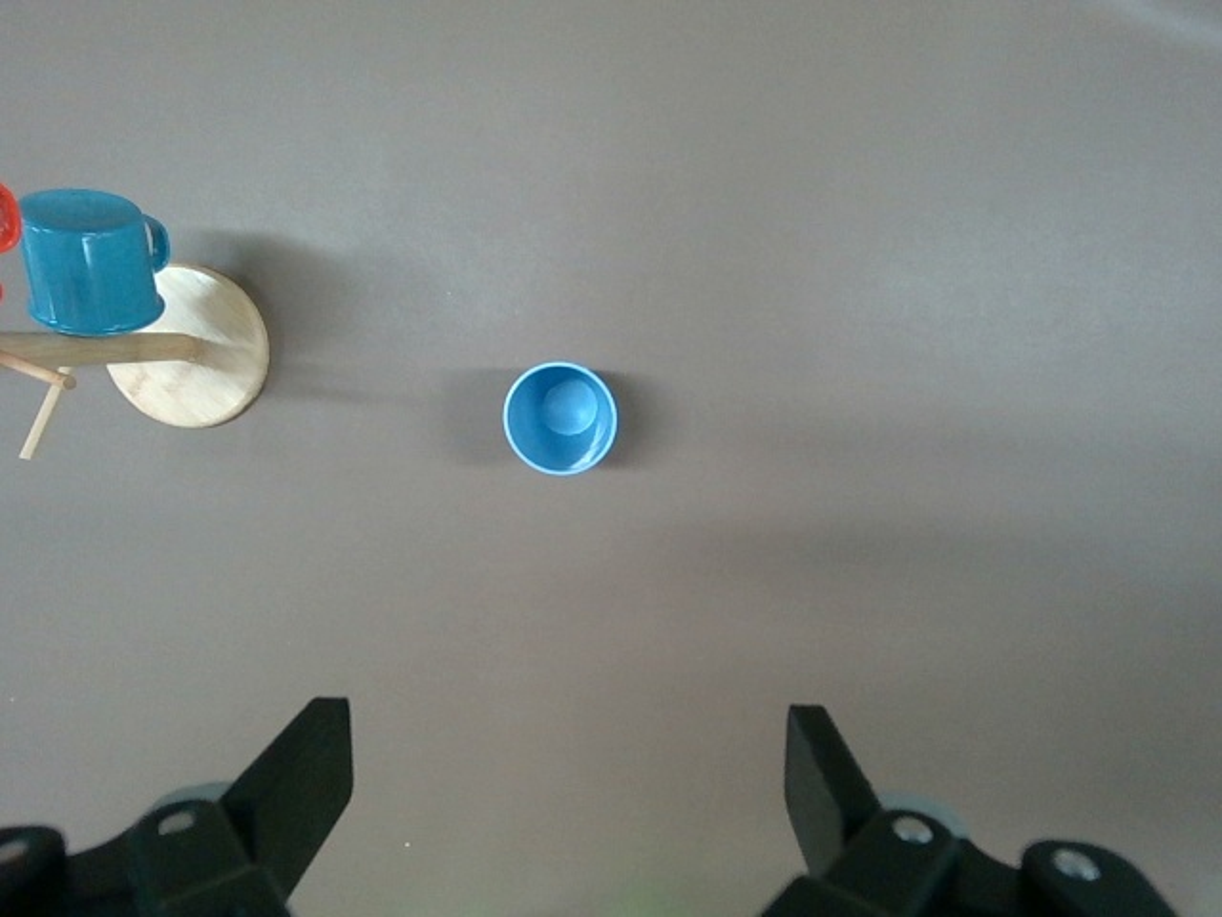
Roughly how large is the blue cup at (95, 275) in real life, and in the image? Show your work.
Actual size ≈ 9.1 cm
Edge pixels: (95, 191), (95, 335)
Size in the image = 335 − 191 = 144 px
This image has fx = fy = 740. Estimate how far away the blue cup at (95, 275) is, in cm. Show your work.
Depth = focal length × actual size / size in the image = 740 × 9.1 / 144 = 46.8 cm
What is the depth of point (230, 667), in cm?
65.0
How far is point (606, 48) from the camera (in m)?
0.563
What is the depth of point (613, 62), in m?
0.565
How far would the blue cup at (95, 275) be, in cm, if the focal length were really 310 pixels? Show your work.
Depth = focal length × actual size / size in the image = 310 × 9.1 / 144 = 19.6 cm
